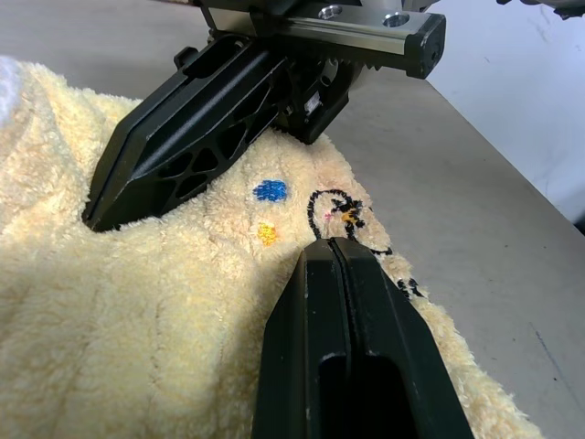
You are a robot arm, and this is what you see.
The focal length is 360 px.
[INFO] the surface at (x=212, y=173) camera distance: 0.111 meters.
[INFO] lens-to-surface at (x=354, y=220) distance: 0.120 meters.
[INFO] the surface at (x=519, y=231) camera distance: 0.151 meters.
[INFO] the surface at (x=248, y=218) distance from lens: 0.108 meters.
